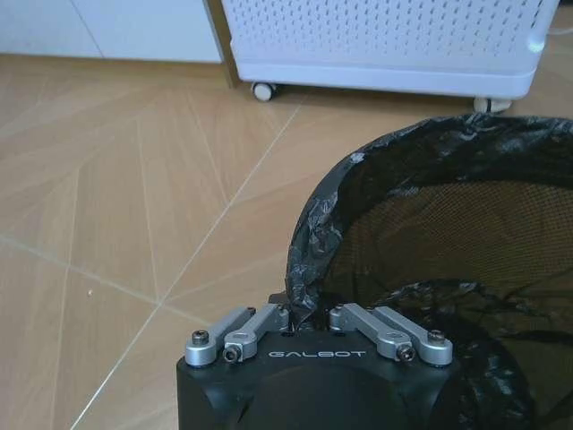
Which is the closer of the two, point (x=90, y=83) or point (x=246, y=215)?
That would be point (x=246, y=215).

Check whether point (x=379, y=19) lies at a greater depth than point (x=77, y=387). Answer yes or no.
yes

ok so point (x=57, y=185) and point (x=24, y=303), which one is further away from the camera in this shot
Point (x=57, y=185), I'd say.

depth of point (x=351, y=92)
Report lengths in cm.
It's roughly 76.7 centimeters from the lens.

